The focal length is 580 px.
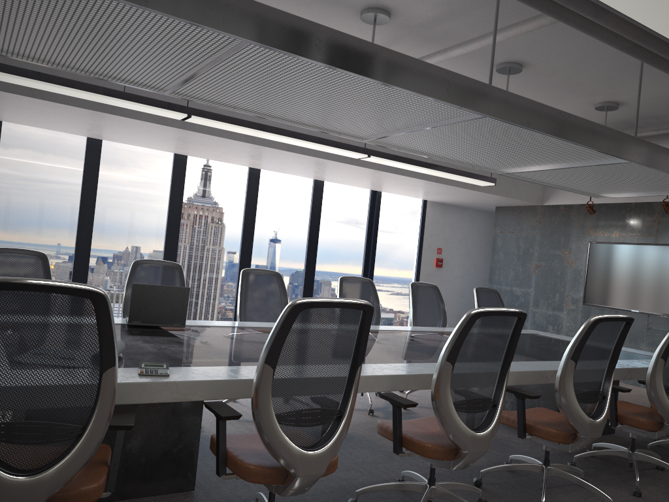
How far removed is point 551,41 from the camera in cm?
495

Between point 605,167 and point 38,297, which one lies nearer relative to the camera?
point 38,297

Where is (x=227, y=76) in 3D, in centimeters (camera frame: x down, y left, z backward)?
(-102, 63, -340)

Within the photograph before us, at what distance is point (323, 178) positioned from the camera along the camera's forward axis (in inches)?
354

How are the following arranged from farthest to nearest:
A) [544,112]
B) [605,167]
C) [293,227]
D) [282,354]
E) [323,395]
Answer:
1. [293,227]
2. [605,167]
3. [544,112]
4. [323,395]
5. [282,354]

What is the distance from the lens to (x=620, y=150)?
14.4ft

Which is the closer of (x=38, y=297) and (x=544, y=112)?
(x=38, y=297)

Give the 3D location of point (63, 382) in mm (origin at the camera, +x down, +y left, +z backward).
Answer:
(436, 897, -1918)

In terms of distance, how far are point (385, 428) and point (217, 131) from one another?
4.37 m

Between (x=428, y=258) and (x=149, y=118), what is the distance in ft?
20.0

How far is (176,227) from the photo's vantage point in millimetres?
8200

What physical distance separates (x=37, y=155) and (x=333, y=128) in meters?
4.63

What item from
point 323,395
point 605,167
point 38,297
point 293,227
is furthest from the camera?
point 293,227

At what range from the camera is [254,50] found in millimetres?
2912

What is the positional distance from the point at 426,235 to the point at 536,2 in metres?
7.57

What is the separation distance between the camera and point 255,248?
8886 mm

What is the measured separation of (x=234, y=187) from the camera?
8.66 metres

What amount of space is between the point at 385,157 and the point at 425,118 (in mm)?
2501

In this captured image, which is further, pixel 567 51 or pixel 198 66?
pixel 567 51

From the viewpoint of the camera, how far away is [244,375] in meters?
2.60

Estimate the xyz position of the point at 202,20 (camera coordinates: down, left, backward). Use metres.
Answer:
(-1.03, 0.59, -2.60)

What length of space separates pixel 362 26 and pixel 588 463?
3956 millimetres

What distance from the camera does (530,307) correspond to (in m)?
9.51
